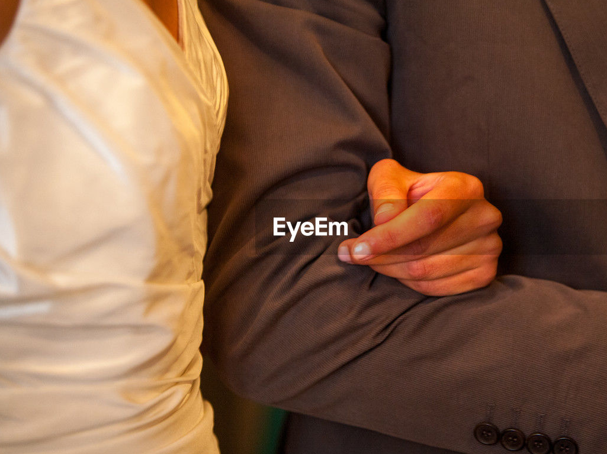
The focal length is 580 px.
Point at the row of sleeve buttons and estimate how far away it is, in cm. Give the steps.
Location: (528, 441)
Edge pixels: (474, 431), (577, 451)
Span in pixels = √((577 - 474)² + (451 - 431)²) = 105 px
Actual span ≈ 6.9 cm
Distance from the camera = focal length × actual span / span in pixels = 580 × 6.9 / 105 = 38.1 cm
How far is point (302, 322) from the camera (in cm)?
38.2
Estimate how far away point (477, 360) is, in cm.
38.4
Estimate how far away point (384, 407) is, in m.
0.39
